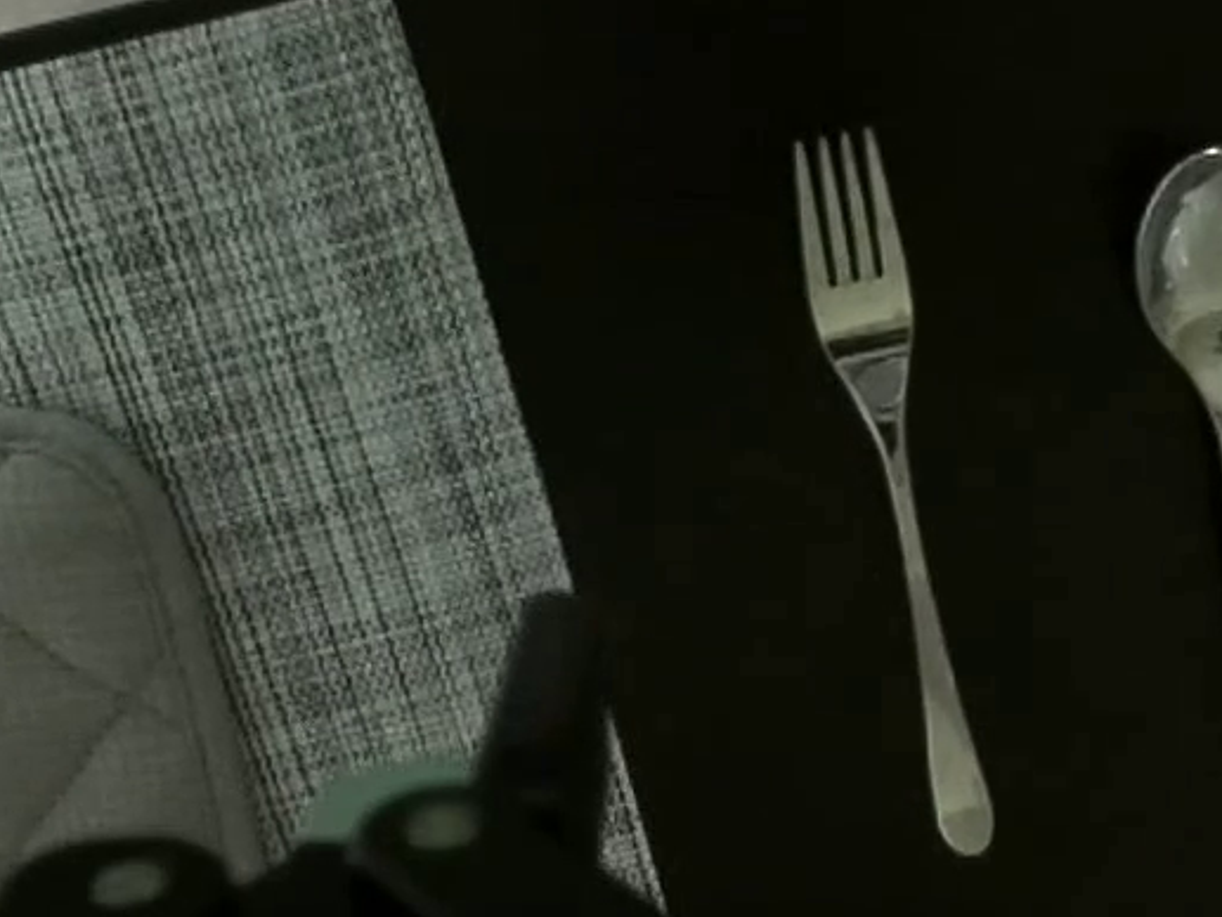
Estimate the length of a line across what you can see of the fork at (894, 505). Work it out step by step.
True size ≈ 17.6 cm
Edges: (833, 137), (951, 846)
Apparent size = sqrt((951 - 833)^2 + (846 - 137)^2) = 719 px
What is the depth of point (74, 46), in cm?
36.9
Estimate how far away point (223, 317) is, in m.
0.384
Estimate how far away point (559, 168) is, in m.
0.379
